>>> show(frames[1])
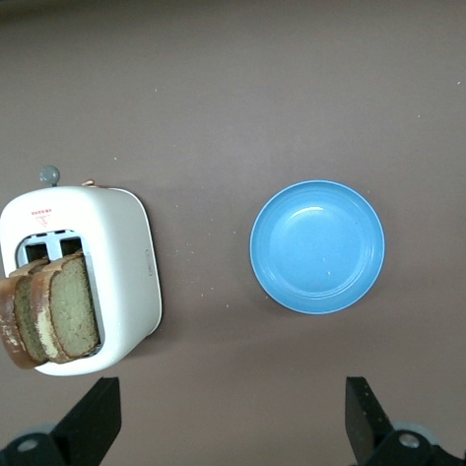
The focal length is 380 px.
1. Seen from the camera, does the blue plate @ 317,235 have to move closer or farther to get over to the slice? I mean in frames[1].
closer
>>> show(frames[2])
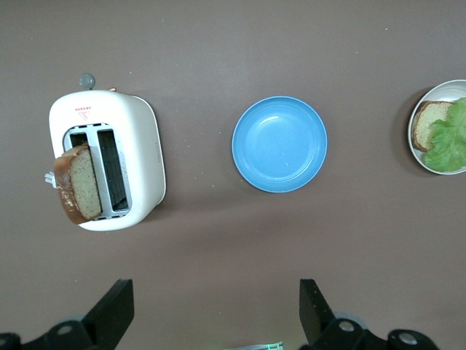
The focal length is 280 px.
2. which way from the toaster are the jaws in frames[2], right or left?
right
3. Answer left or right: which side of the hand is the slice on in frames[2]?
left
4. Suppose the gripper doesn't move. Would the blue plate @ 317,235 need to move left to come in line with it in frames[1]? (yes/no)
yes
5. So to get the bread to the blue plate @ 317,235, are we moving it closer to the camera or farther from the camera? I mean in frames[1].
farther
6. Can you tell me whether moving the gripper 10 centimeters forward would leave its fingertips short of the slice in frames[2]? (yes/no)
yes
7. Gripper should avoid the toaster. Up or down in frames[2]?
down
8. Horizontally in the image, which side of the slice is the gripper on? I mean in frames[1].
right
